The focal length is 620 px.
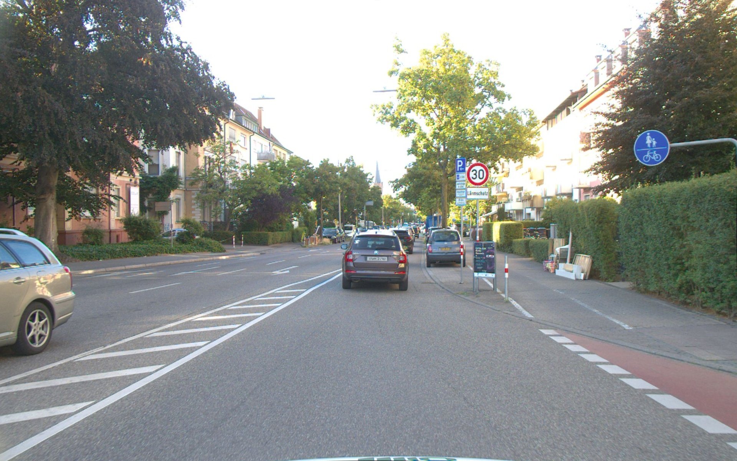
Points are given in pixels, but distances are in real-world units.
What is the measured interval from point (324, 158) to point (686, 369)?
53759mm

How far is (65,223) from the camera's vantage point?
101 feet

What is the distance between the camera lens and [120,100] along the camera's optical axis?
29.8m

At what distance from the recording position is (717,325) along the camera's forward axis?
10107 mm

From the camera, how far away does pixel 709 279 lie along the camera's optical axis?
1147 centimetres

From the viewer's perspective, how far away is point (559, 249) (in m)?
21.4

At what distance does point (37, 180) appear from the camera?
29.5 meters

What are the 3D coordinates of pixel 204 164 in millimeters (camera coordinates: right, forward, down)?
(-15118, 54986, -5278)

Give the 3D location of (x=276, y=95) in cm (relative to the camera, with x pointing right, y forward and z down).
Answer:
(-510, 3232, -650)

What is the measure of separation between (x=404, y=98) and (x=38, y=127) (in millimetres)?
17660

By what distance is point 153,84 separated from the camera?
2569cm

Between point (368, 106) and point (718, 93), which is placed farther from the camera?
point (368, 106)

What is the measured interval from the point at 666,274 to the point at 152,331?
34.0 ft

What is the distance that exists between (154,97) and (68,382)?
23.1 meters

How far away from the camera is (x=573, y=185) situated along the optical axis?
48.7 m

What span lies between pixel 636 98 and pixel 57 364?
19.5m

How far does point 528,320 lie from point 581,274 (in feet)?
28.8

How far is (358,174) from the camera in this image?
258ft

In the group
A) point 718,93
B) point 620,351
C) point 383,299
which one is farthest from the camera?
point 718,93

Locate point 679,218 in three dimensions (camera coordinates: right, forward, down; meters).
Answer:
(6.13, 12.44, -0.17)

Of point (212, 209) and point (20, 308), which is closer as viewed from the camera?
point (20, 308)

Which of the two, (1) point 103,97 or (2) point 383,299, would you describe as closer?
(2) point 383,299

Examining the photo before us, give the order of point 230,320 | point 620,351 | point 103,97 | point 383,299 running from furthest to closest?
point 103,97, point 383,299, point 230,320, point 620,351
